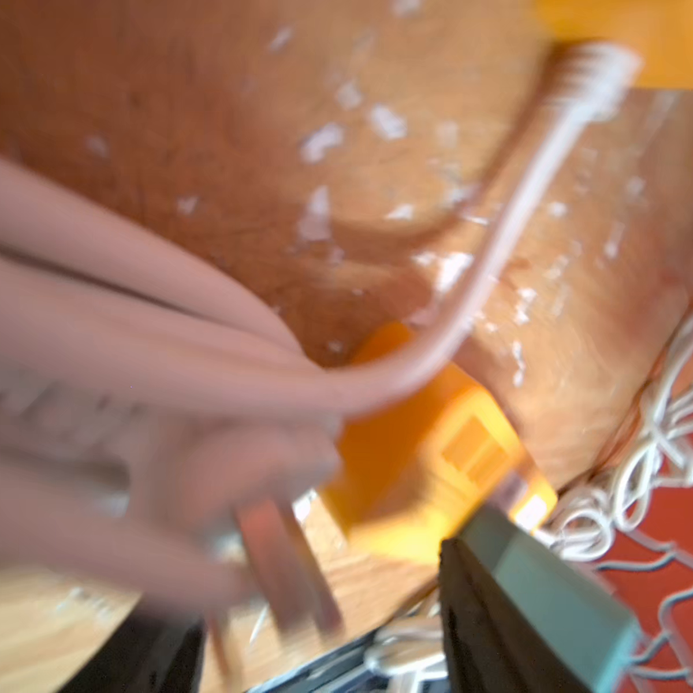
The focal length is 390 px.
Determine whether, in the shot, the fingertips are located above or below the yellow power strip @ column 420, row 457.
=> below
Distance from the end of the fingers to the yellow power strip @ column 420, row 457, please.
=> roughly 0.034 m
